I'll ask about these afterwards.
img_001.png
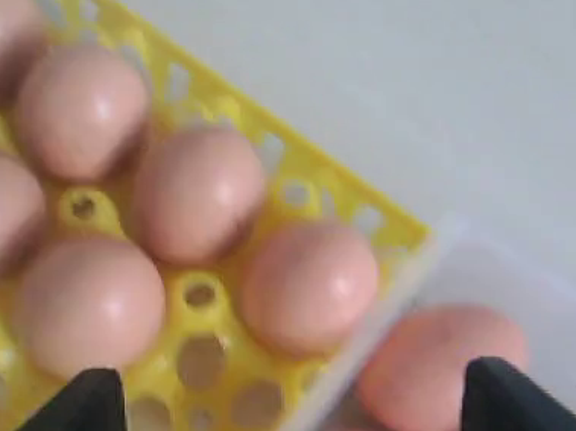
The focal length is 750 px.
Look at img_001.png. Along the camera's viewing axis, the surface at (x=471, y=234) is 30.3 cm out.
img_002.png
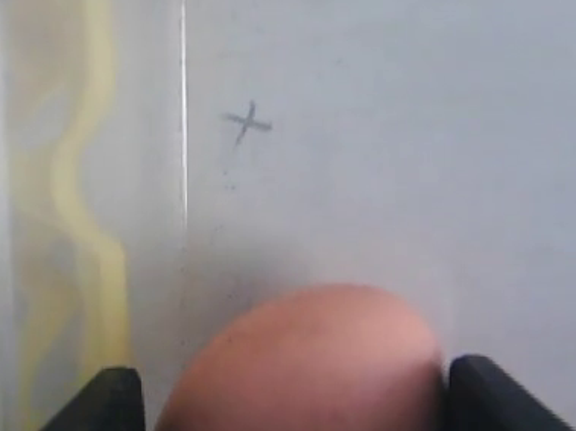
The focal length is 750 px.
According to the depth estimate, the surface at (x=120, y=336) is 13.1 cm from the camera.
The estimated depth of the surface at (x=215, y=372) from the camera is 11.1 cm.
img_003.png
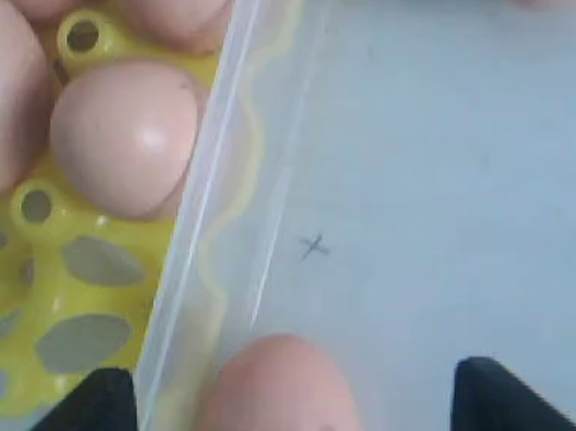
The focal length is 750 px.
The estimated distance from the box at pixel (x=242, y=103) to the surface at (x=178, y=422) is 8.7 cm.
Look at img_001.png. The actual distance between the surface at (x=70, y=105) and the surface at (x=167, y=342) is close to 7.6 cm.
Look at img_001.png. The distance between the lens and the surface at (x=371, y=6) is 34.2 cm.
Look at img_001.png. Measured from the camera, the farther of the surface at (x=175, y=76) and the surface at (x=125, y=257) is the surface at (x=175, y=76).
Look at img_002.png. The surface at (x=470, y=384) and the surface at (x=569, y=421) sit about 4.9 cm from each other.
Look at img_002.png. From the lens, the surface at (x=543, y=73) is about 13.2 cm away.
